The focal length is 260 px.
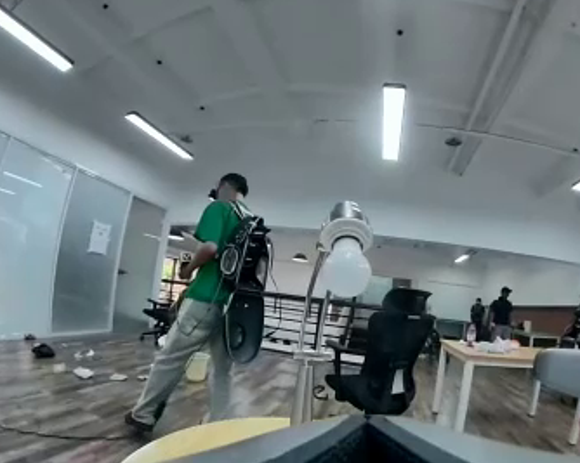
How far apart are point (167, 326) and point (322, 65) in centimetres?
422.5

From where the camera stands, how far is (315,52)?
2.874 metres

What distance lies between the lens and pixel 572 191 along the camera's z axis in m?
2.809

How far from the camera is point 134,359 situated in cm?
295.2

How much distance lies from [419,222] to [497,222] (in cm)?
133.3

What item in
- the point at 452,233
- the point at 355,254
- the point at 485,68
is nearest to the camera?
the point at 355,254

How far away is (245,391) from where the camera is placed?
2358 millimetres

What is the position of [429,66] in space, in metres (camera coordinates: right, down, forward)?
(1.389, -1.893, 2.462)

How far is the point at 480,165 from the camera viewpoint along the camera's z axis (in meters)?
3.465

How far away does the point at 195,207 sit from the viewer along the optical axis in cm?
530.1

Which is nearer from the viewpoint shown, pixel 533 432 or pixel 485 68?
pixel 533 432

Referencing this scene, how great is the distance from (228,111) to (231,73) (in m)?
0.870

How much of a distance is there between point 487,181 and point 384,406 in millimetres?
4127

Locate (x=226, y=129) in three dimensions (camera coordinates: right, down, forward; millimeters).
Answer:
(-1140, -1794, 4727)

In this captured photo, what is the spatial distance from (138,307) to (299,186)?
143.58 inches

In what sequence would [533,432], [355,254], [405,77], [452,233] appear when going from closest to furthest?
[355,254] < [533,432] < [405,77] < [452,233]

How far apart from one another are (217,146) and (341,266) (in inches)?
216.62

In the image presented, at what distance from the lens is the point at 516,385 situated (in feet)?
7.851

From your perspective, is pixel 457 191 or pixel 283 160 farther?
pixel 283 160

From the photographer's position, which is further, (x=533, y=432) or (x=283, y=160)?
(x=283, y=160)

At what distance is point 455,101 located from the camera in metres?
2.702

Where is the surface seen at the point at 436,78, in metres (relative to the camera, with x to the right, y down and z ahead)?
(1.532, -1.831, 2.561)

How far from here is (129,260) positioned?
4554mm
